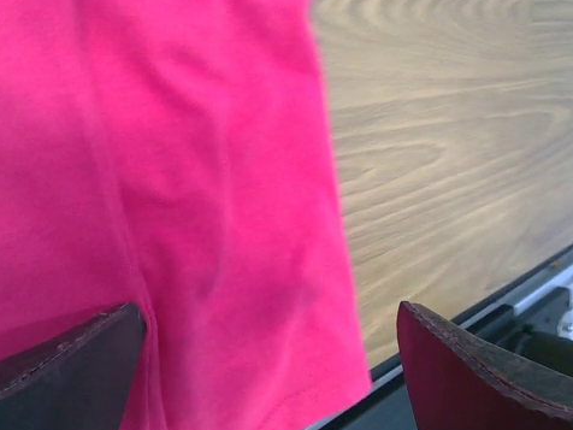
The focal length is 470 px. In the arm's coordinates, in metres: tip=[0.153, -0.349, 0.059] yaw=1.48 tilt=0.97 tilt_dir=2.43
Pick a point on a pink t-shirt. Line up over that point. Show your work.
Pink t-shirt: at (113, 140)
Where the gripper would land: (208, 294)
Error right in the image ≈ -0.032 m
Error up in the image ≈ 0.055 m
Image right, in the arm's axes = (cos(yaw), sin(yaw)) = (cos(1.48), sin(1.48)) = (0.091, 0.996)
Image up, in the arm's axes = (-sin(yaw), cos(yaw)) = (-0.996, 0.091)
Move = error right × image right + error up × image up = -0.032 × (0.091, 0.996) + 0.055 × (-0.996, 0.091) = (-0.058, -0.027) m
Target = tip + move = (0.153, -0.349) + (-0.058, -0.027) = (0.095, -0.376) m
Length of the move = √((-0.058)² + (-0.027)²) = 0.064 m
Lined up to begin with (within 0.02 m)? 0.064 ≥ 0.02, so no
